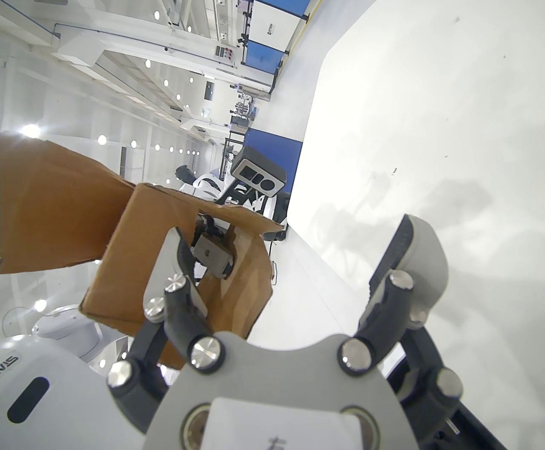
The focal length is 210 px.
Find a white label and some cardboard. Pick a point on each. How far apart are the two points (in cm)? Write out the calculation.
White label: at (235, 424), depth ~ 4.3 cm
Cardboard: at (235, 300), depth ~ 14.7 cm
Offset in the image plane ~ 2.5 cm
Depth offset = 14.7 - 4.3 = 10.4 cm
Distance = sqrt(offset in the image plane**2 + depth offset**2) = sqrt(2.5**2 + 10.4**2) = 10.7 cm
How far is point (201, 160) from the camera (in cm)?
667.1
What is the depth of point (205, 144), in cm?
663.5
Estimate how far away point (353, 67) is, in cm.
49.4
